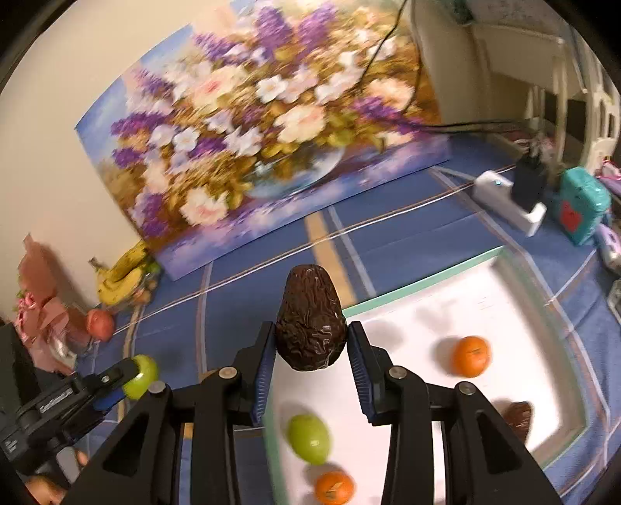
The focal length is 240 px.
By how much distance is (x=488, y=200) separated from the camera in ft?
0.868

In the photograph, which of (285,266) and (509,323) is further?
(285,266)

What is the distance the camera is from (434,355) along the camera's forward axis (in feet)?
0.637

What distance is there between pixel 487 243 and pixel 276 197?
318 mm

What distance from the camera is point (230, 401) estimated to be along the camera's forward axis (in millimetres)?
67

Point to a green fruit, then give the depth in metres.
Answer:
(309, 438), 0.161 metres

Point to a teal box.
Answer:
(580, 204)

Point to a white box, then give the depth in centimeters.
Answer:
(509,202), 22.8 centimeters

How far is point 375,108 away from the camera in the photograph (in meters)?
0.298

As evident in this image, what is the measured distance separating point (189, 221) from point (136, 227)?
0.120 m

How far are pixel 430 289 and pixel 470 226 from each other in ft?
0.406

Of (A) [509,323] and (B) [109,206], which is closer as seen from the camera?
(A) [509,323]

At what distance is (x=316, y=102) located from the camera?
0.288 metres

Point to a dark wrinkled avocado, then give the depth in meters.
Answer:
(311, 323), 0.108 meters

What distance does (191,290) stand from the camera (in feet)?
1.271

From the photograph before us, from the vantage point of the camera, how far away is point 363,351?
0.296 ft

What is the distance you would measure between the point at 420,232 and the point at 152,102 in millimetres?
444

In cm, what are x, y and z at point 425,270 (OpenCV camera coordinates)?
(13.4, 0.4, 25.1)

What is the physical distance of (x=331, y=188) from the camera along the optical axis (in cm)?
37.0

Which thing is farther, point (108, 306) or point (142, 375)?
point (108, 306)

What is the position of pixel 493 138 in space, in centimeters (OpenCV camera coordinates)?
(41.9, -29.1, 35.9)
